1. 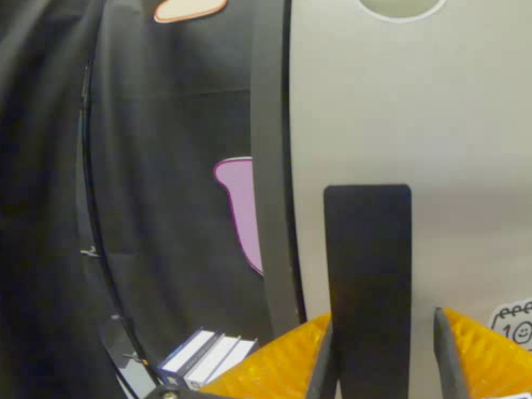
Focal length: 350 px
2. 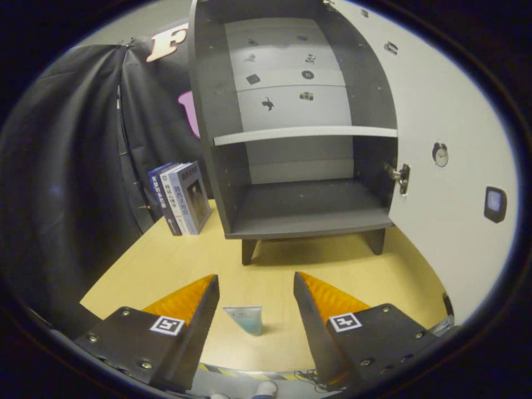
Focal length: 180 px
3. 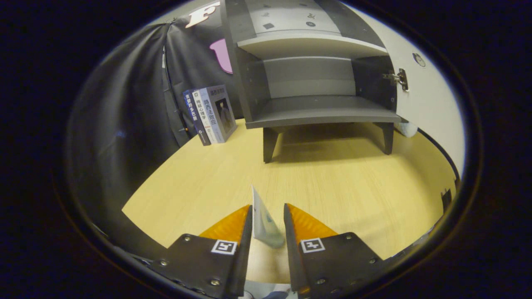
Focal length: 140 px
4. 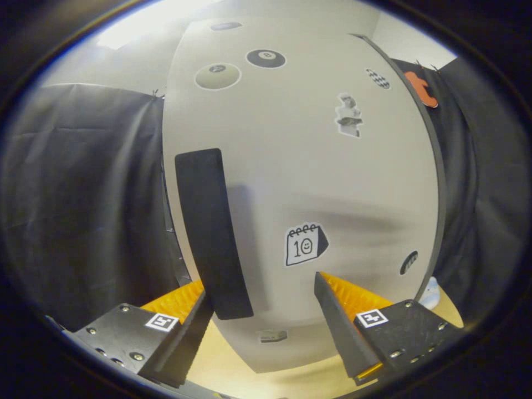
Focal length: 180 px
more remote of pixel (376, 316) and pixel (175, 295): pixel (175, 295)
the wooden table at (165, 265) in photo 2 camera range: 16.6 inches
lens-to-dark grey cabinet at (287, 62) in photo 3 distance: 14.1 inches
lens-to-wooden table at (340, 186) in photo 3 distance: 8.6 inches
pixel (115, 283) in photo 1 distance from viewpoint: 34.6 inches
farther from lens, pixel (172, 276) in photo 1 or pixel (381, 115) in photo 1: pixel (172, 276) in photo 1
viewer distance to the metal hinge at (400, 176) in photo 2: 9.7 inches
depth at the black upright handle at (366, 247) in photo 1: 5.1 inches
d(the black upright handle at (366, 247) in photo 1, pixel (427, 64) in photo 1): 3.6 inches
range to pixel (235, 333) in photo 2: 8.8 inches
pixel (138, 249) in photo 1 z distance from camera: 33.1 inches
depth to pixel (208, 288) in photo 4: 4.3 inches
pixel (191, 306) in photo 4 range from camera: 3.5 inches
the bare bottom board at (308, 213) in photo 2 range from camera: 14.2 inches
